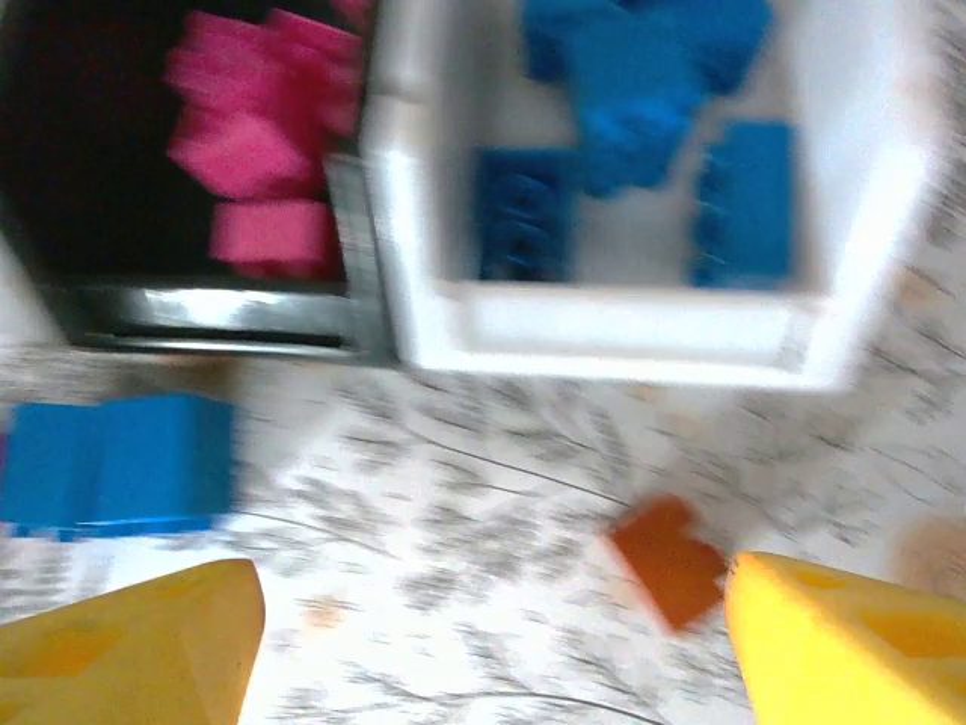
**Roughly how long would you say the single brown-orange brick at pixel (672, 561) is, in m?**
Around 0.034 meters, longest side.

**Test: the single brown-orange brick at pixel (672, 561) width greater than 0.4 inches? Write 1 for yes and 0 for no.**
1

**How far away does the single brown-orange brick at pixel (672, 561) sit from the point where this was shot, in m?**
It's 0.181 meters away.

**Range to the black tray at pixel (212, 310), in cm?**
17.6 centimeters from the camera.

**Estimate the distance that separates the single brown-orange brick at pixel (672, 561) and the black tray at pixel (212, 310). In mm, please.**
159 millimeters

